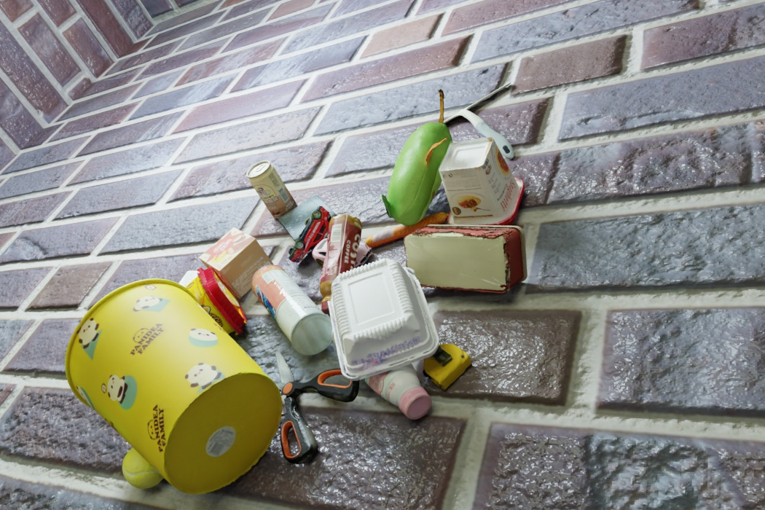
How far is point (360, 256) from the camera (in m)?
1.17
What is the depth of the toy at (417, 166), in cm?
115.6
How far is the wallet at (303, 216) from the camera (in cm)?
134.4
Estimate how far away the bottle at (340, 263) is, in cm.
111.3
